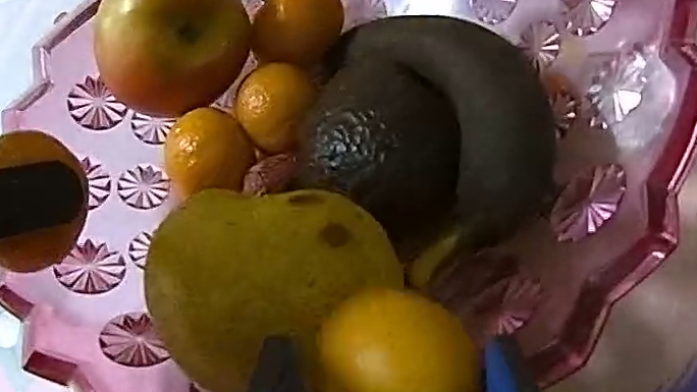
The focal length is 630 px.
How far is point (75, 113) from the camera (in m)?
0.252
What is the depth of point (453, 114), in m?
0.205
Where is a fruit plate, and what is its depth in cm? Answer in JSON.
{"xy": [679, 121], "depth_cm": 15.9}
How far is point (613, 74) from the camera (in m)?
0.196
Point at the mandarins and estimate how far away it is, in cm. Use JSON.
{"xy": [276, 106], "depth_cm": 23.6}
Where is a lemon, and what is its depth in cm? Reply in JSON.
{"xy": [398, 368], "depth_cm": 11.5}
